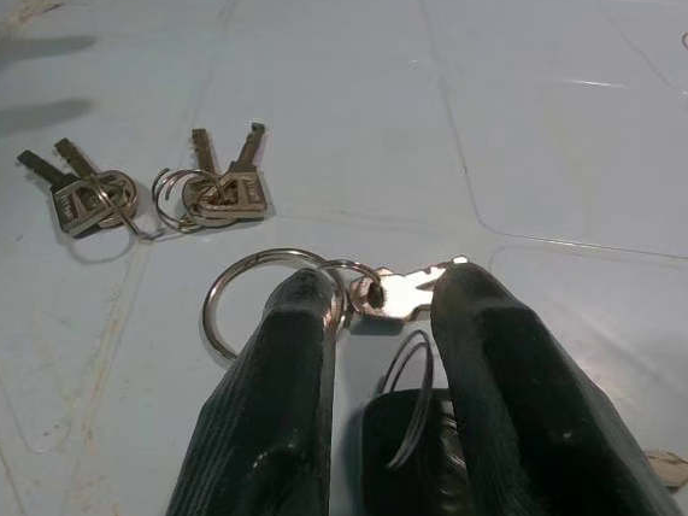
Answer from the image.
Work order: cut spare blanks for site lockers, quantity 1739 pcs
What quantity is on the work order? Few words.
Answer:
1739 pcs
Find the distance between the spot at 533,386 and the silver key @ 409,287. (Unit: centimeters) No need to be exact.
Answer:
roughly 8cm
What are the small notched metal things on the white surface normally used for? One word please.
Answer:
Unlocking
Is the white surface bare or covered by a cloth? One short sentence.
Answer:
The white surface is bare, with no cloth over it.
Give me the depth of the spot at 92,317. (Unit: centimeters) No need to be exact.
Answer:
roughly 14cm
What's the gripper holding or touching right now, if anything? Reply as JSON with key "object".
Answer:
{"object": "key on a ring"}
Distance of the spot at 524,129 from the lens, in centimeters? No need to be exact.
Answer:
roughly 21cm
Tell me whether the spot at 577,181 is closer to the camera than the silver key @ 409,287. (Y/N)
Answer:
N
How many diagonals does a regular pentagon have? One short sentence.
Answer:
A regular pentagon has five diagonals.
